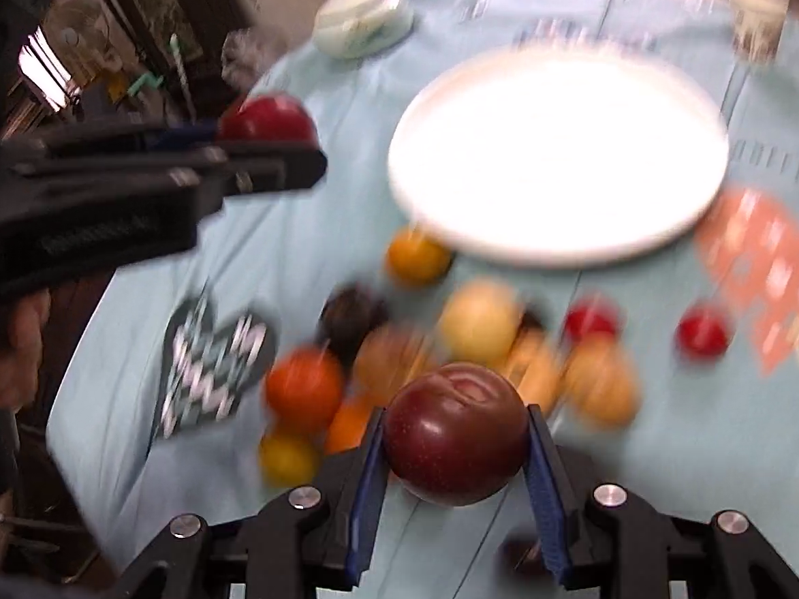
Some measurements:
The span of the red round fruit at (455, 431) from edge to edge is 3.8 cm.
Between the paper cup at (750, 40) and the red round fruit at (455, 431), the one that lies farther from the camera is the paper cup.
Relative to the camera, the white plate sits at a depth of 30.2 cm.
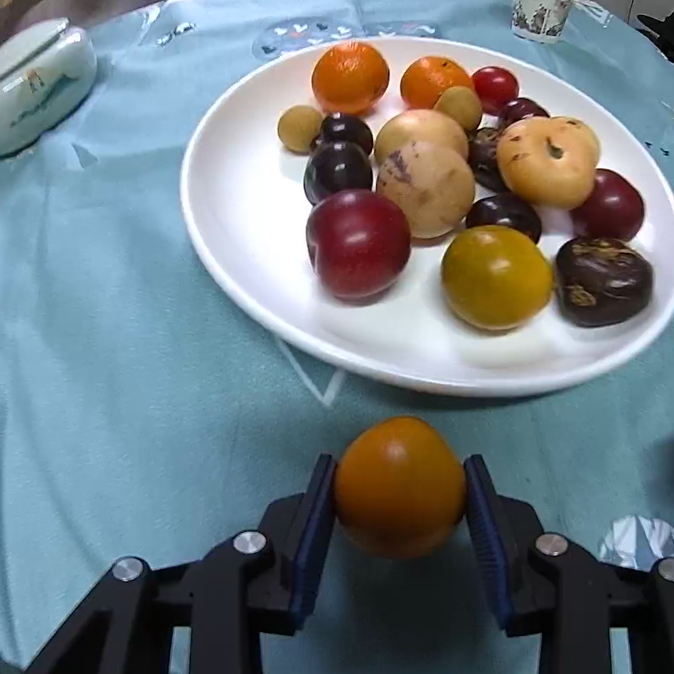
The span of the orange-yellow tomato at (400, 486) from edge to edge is 3.6 cm.
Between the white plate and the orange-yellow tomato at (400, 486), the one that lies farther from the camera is the white plate.
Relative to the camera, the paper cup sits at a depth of 29.3 cm.
